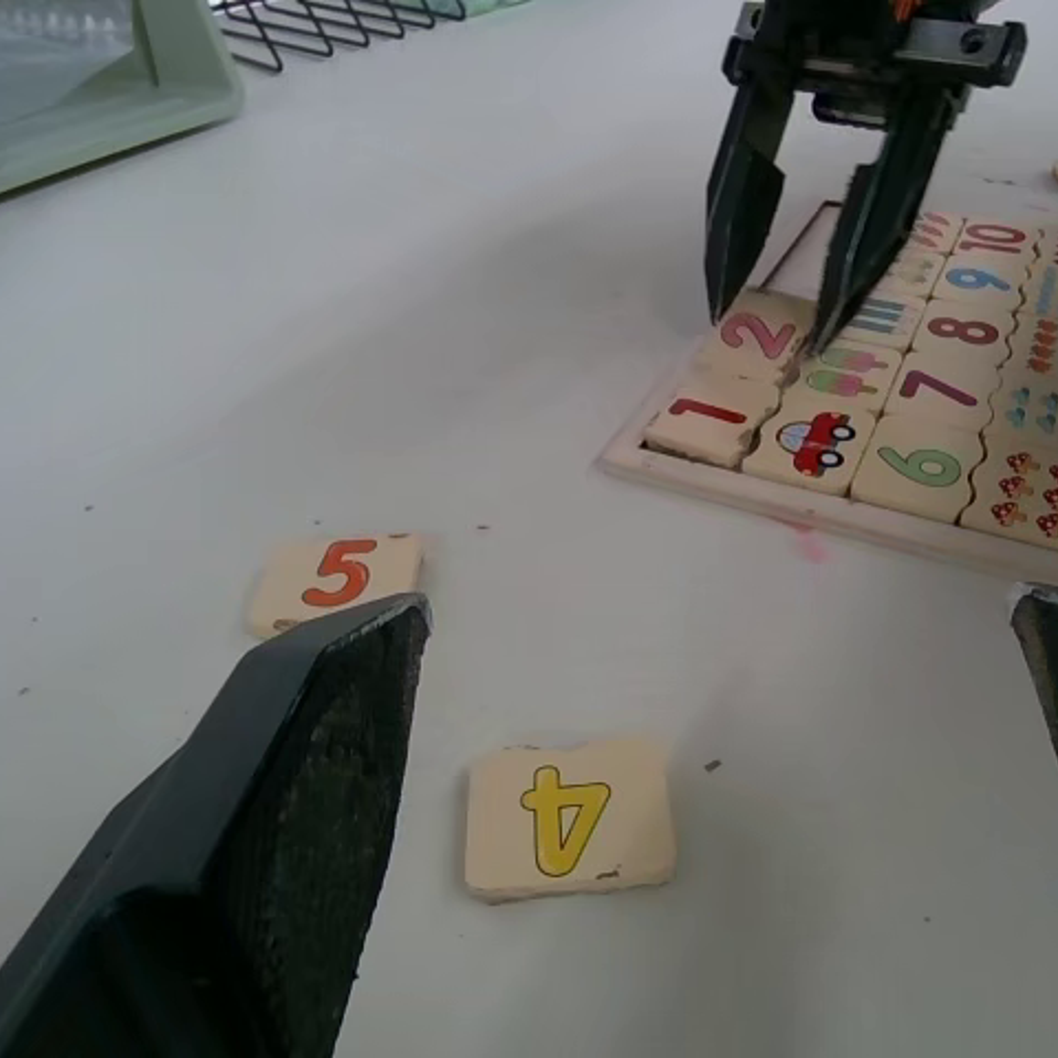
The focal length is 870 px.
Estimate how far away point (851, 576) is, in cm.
19.6
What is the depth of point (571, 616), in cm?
18.9
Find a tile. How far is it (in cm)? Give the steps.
Position in the image: (560, 821)
Edge pixels: (467, 828), (669, 810)
Size in pixels = √((669 − 467)² + (828 − 810)²) = 203 px
Actual size ≈ 3.5 cm
Depth = focal length × actual size ÷ size in pixels = 870 × 3.5 ÷ 203 = 15.0 cm
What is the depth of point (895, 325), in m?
0.27
